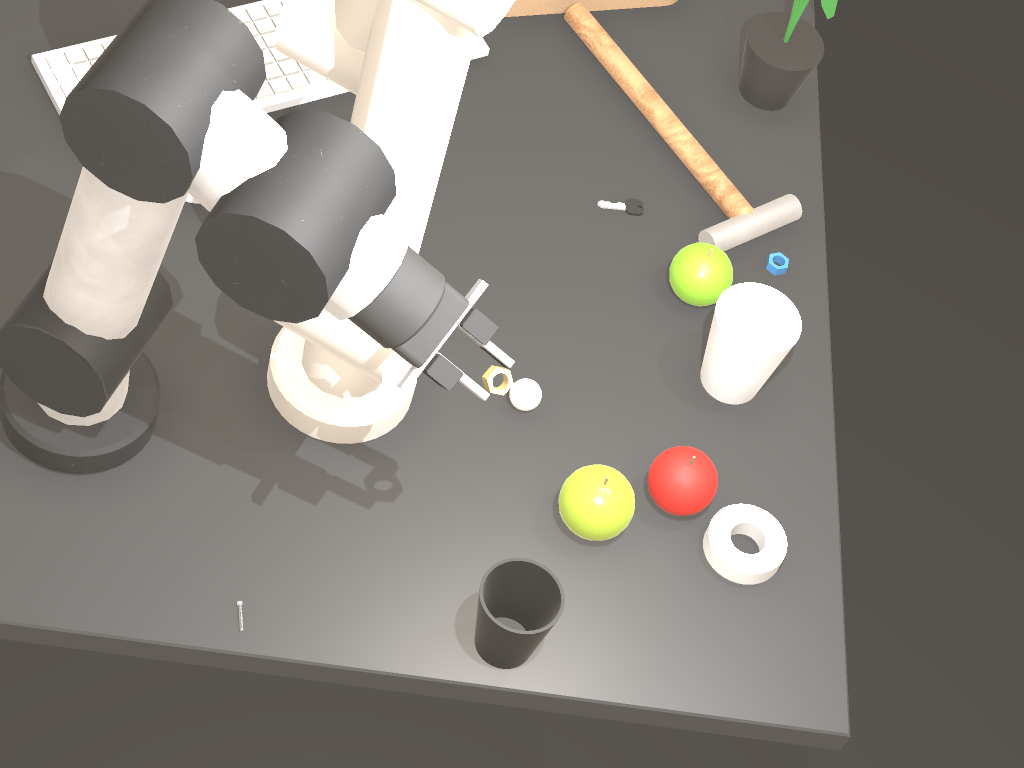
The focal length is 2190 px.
Input: For this photo, is the cup seen at (517, 608) or the key seen at (626, 206) closer to the camera? Answer in a sentence.
Output: That would be the cup.
Input: How far apart, point to point, are the nut seen at (779, 260) and the key seen at (626, 206)? Tell me briefly.
Output: Best guess: 0.5ft.
Input: The point at (850, 482) is how far from the camera? Answer in a sentence.
Output: Its depth is about 10.5ft.
Input: Can you tell how far the nut seen at (779, 260) is from the camera? Answer in a sentence.
Output: I'd say 7.0ft.
